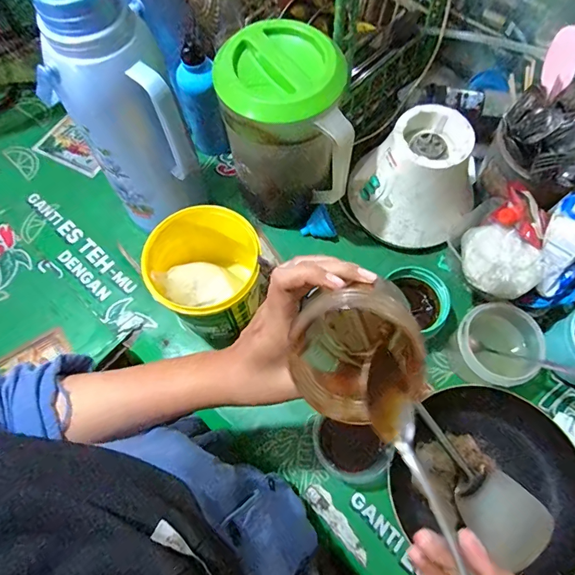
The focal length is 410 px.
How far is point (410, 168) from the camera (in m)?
0.541
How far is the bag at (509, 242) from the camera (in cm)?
51.0
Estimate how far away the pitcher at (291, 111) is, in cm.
56.6
